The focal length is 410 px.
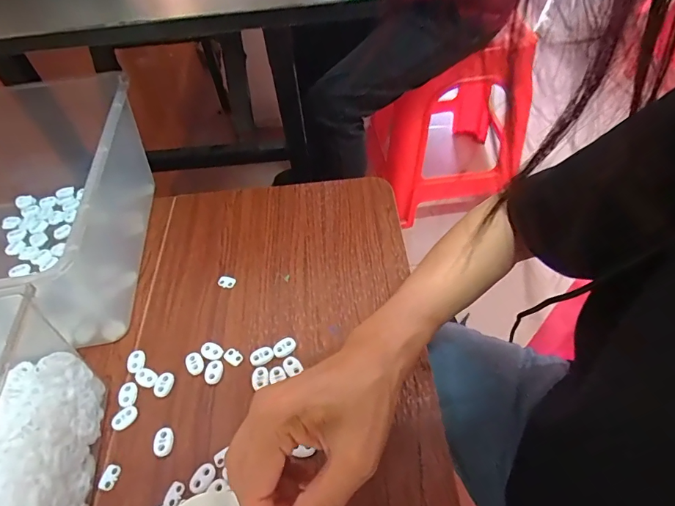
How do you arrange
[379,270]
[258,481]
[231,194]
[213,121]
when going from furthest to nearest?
[213,121] → [231,194] → [379,270] → [258,481]

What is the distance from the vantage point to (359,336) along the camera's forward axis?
28.9 cm

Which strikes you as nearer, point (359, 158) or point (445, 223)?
point (359, 158)

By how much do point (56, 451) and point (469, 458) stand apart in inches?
15.71

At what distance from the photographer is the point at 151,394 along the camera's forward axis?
0.384 metres

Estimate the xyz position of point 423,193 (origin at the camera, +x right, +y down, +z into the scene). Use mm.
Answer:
(225, -156, 1078)

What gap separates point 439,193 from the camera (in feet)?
3.561

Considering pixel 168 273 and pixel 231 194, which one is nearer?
pixel 168 273

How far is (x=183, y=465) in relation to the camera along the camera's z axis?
346mm

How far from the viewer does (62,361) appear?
0.334 m

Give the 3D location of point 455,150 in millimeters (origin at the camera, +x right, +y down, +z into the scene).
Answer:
(408, -355, 1434)

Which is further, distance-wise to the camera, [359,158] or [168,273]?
[359,158]

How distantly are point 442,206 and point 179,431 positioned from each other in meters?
0.979

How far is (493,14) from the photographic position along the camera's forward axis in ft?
2.649

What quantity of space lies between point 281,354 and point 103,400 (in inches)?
6.48

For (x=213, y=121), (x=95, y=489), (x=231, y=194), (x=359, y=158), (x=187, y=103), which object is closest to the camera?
(x=95, y=489)

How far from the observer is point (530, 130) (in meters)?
1.012

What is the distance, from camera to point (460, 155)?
143.8 centimetres

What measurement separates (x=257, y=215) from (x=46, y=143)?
1.070ft

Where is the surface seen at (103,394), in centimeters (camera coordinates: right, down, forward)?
(-21.4, 12.9, 37.8)

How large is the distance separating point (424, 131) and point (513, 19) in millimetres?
277

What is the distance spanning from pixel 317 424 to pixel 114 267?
0.353m

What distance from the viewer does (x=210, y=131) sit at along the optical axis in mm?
1625
